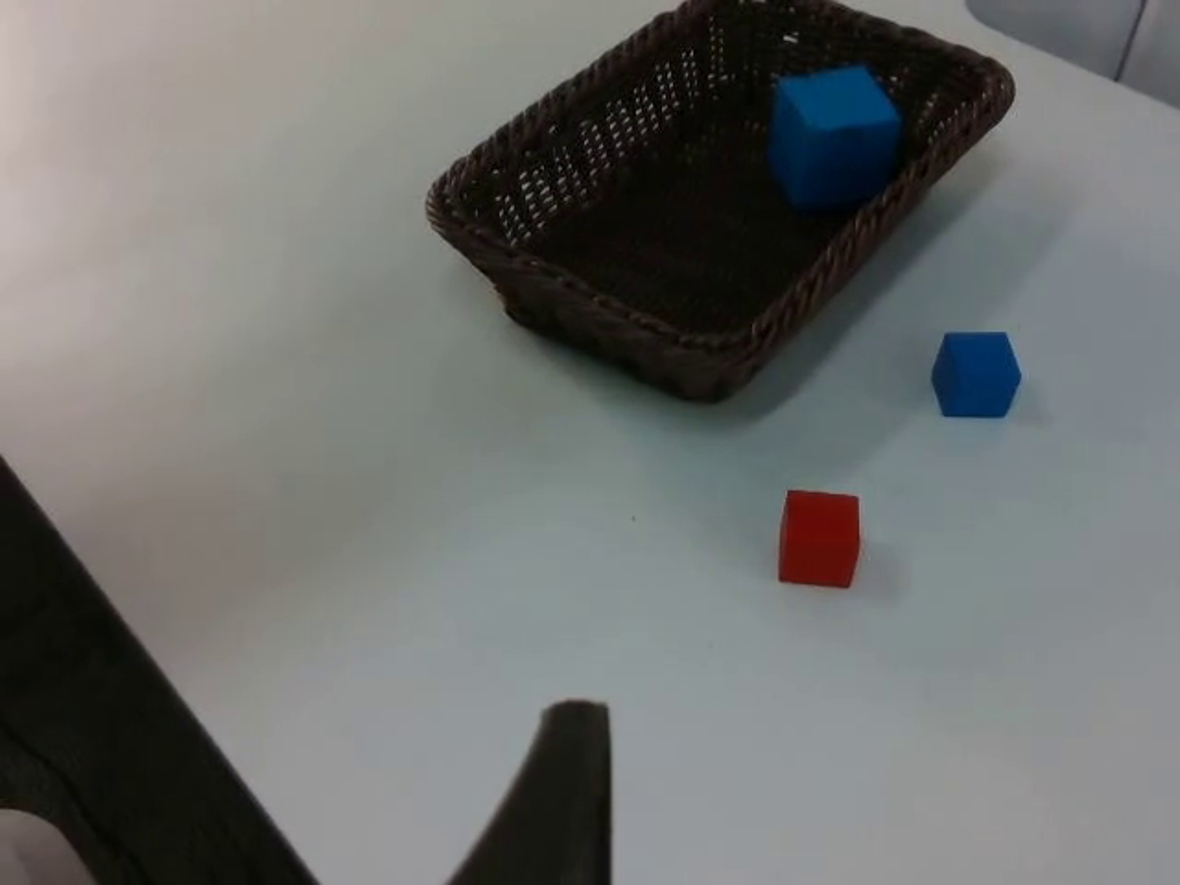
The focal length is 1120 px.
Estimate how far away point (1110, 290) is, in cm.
59.3
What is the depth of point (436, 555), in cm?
48.3
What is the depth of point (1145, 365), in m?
0.56
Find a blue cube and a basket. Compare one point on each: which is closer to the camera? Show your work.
Blue cube: pixel (834, 131), depth ≈ 57.7 cm
Basket: pixel (609, 316), depth ≈ 48.4 cm
Comparison: 48.4 < 57.7
Closer to the camera: basket
